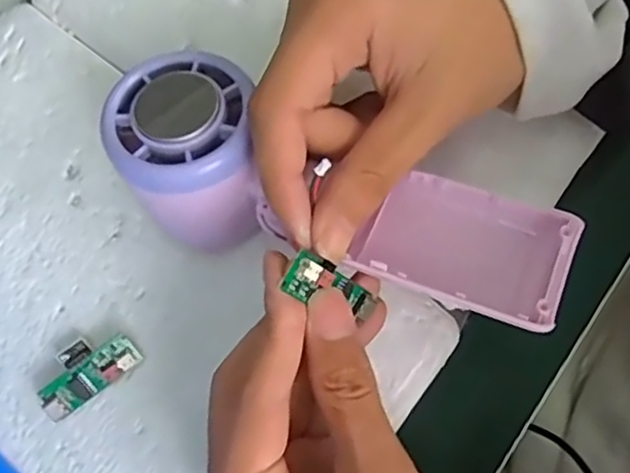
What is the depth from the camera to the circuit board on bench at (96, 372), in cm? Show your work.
Opposite edges: (44, 409), (133, 344)
Actual size across the line of sight ≈ 4.3 cm
Apparent size = √((133 − 44)² + (409 − 344)²) = 110 px
Focal length ≈ 640 px
Distance from the camera = focal length × actual size / apparent size = 640 × 4.3 / 110 = 25.0 cm
